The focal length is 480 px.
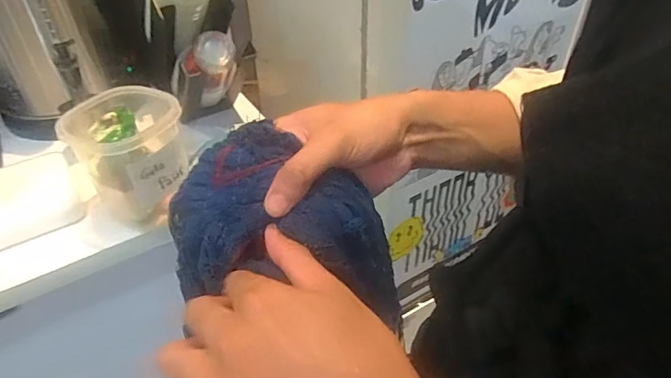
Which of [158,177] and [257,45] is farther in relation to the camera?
[257,45]

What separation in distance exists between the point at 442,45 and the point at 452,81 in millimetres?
81

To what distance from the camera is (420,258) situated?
116.3 centimetres

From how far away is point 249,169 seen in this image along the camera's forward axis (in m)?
0.296

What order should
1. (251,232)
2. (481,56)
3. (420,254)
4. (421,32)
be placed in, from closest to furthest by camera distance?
(251,232)
(421,32)
(481,56)
(420,254)

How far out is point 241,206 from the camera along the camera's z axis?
0.290m

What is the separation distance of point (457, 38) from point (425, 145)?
1.820ft

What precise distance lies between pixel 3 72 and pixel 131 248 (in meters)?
0.401

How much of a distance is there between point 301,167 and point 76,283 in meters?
0.544

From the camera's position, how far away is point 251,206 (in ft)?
0.953

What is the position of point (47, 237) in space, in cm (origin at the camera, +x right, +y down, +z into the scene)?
(-40.8, 6.8, 67.5)

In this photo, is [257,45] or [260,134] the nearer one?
[260,134]

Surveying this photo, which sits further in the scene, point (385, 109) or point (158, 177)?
point (158, 177)

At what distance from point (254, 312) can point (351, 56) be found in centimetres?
80.8

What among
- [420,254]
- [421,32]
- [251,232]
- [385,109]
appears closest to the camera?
[251,232]

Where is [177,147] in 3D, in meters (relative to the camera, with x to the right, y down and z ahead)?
(-0.215, -0.057, 0.649)

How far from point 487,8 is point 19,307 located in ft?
2.813

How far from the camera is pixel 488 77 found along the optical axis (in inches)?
36.95

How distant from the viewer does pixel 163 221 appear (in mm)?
696

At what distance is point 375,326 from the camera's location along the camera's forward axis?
0.756 feet

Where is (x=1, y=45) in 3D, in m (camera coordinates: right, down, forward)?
(-0.539, -0.232, 0.770)

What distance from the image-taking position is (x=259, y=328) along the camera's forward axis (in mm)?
219

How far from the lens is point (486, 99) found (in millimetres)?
379
